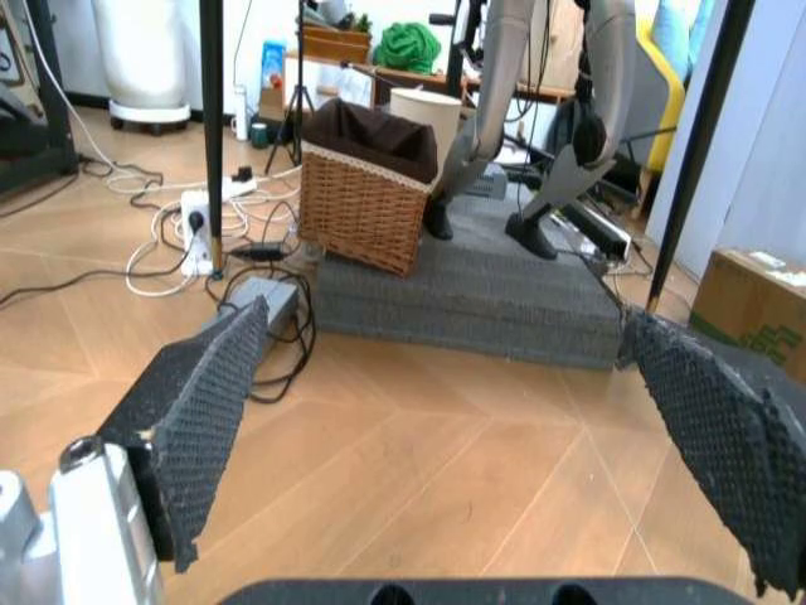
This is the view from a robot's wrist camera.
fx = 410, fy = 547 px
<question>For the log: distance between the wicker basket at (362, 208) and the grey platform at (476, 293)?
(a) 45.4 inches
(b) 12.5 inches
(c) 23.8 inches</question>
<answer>(b)</answer>
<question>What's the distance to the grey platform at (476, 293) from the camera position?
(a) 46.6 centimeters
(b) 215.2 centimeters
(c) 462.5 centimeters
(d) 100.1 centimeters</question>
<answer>(d)</answer>
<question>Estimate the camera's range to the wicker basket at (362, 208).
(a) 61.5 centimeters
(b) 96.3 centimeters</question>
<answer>(b)</answer>
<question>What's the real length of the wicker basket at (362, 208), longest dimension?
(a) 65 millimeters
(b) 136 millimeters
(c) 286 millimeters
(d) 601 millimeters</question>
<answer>(c)</answer>
